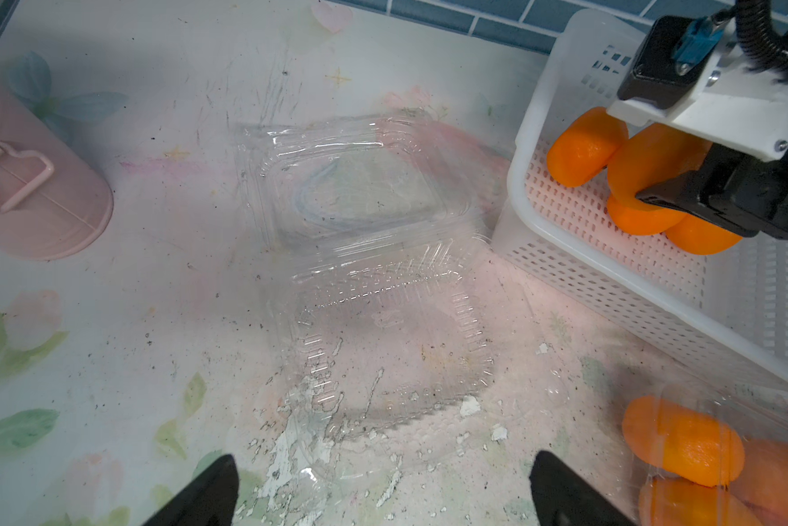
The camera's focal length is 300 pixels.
In this picture, the pink cup at (39,207) is left of the gripper or right?
[1] right
[2] left
2
depth from camera for the pink cup at (39,207)
[1] 21.4cm
[2] 2.1cm
[3] 4.5cm
[4] 9.8cm
1
in gripper frame, up/down to the pink cup at (39,207)?
[1] up: 3.9cm
[2] down: 3.9cm
1
